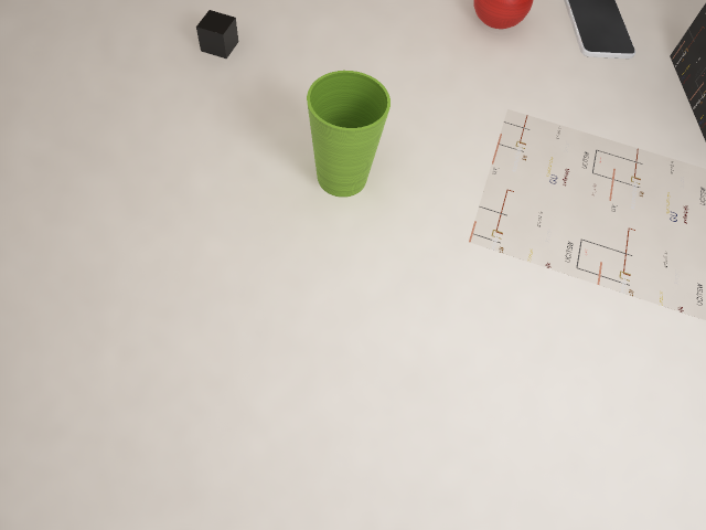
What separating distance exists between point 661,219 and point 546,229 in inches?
5.34

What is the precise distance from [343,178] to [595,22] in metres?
0.47

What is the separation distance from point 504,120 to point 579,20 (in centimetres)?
23.2

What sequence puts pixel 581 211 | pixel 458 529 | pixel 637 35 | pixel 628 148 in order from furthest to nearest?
pixel 637 35 → pixel 628 148 → pixel 581 211 → pixel 458 529

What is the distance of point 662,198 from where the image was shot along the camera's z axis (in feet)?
2.10

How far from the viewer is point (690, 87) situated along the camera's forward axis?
2.373 feet

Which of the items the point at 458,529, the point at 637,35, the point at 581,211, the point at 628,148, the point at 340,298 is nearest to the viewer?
the point at 458,529

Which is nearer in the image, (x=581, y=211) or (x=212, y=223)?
(x=212, y=223)

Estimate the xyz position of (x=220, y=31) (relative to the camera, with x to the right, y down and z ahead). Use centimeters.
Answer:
(-16.0, -28.0, 67.5)

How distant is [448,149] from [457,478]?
0.36 meters

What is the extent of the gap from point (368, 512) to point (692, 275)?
0.41m

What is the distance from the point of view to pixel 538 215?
614 mm

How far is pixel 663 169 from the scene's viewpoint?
66.2 centimetres

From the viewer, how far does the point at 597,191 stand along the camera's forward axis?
0.64 meters

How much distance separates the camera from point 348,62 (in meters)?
0.72

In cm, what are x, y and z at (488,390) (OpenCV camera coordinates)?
(12.2, 11.3, 51.0)

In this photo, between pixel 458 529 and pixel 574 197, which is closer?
pixel 458 529

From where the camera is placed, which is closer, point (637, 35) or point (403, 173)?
point (403, 173)

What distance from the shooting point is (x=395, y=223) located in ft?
1.95

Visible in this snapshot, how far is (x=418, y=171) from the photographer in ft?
2.08

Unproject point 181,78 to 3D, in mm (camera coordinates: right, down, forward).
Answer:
(-207, -225, 680)

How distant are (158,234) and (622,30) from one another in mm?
675

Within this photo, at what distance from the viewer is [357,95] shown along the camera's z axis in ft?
1.84
